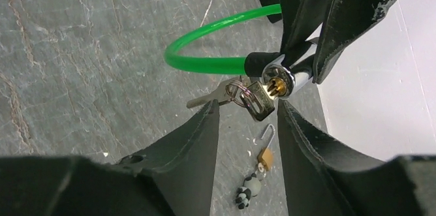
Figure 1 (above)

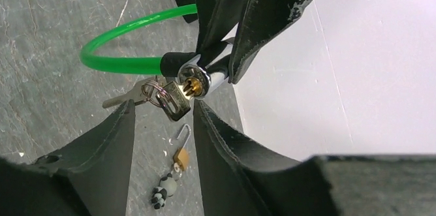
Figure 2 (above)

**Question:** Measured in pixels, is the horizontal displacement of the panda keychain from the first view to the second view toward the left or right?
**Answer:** left

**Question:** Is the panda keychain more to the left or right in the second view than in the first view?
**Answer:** left

